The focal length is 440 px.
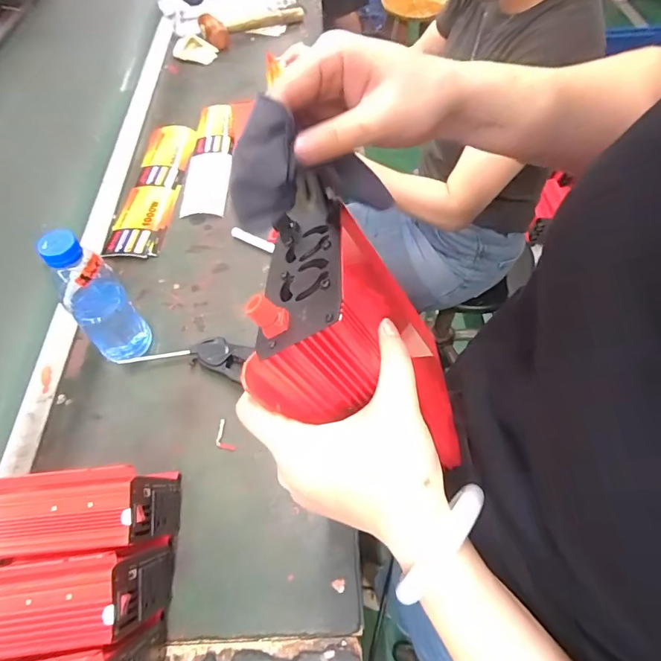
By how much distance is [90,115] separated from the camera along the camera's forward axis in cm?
101.0

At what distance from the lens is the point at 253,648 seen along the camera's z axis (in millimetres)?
451

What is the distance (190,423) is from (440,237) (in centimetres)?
58.1

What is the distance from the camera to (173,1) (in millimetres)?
1117

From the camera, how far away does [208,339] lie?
2.084ft

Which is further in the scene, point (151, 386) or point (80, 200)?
point (80, 200)

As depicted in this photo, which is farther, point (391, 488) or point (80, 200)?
point (80, 200)

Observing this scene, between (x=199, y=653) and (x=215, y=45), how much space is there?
1.176 metres

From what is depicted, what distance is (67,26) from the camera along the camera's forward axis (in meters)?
1.038

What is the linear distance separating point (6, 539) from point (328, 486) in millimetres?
318

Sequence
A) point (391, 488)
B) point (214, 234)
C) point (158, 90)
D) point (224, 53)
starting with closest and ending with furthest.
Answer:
1. point (391, 488)
2. point (214, 234)
3. point (158, 90)
4. point (224, 53)

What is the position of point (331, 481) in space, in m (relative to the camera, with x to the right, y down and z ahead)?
(0.001, 0.083, 0.244)

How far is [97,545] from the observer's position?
379mm

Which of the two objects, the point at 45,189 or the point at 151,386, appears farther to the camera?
the point at 45,189

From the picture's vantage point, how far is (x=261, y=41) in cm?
107.7

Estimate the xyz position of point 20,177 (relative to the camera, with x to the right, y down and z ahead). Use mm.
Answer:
(-634, -313, 910)

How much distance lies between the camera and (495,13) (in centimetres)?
65.1

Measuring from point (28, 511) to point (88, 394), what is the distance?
0.750ft

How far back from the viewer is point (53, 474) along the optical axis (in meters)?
0.412

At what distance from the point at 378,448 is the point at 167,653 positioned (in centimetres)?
38.2

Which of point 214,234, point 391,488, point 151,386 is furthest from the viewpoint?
point 214,234

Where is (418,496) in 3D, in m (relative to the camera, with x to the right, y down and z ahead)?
(0.046, 0.087, 0.232)

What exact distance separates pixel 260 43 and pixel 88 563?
1133 mm
